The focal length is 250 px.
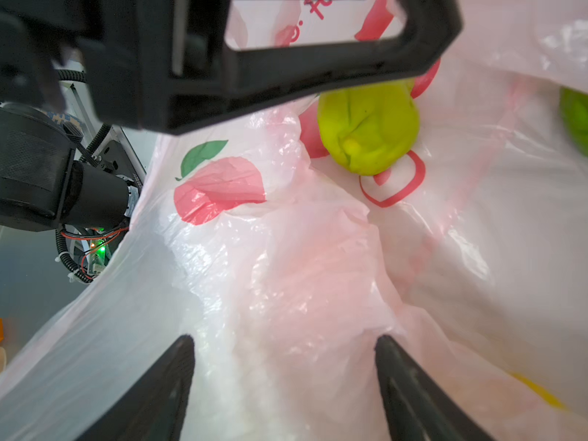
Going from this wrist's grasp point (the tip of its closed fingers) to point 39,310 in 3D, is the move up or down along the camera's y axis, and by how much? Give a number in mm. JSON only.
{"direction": "down", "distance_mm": 65}

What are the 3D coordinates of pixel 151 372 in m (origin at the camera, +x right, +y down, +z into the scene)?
(-0.042, 0.042, 0.073)

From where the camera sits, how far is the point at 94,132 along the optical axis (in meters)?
0.355

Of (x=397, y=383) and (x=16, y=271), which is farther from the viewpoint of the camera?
(x=16, y=271)

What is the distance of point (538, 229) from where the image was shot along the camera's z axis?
0.162 metres

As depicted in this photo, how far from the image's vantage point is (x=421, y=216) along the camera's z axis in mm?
185

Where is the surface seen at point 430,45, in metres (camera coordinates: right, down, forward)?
(0.037, -0.045, 0.067)

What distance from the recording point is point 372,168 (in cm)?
18.0

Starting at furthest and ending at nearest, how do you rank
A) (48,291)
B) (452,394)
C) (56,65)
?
(48,291) → (452,394) → (56,65)

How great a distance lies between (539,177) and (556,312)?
0.077 metres

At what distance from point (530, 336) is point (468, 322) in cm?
2.9

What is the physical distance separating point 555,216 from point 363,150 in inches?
4.78

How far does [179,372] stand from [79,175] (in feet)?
0.797

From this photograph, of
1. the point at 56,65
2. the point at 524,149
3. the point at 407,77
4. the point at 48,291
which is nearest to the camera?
the point at 56,65

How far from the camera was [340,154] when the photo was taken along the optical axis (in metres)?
0.177

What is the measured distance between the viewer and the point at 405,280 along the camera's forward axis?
181 millimetres

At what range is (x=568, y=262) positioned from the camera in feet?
0.508

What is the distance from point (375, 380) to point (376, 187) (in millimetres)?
128

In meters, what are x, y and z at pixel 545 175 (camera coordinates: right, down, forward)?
(0.161, -0.028, 0.166)

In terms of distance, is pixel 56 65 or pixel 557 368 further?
pixel 557 368

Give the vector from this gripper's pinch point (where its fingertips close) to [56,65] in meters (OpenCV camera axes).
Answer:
(-0.042, -0.075, -0.051)

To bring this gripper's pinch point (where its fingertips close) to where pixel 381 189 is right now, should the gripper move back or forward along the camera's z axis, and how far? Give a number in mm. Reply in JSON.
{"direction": "forward", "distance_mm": 102}

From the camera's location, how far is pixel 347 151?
6.74 inches

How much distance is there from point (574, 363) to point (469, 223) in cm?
8.3

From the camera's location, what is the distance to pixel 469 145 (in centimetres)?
18.3

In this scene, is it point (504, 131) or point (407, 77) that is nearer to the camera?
point (407, 77)

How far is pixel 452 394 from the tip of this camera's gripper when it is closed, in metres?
0.066
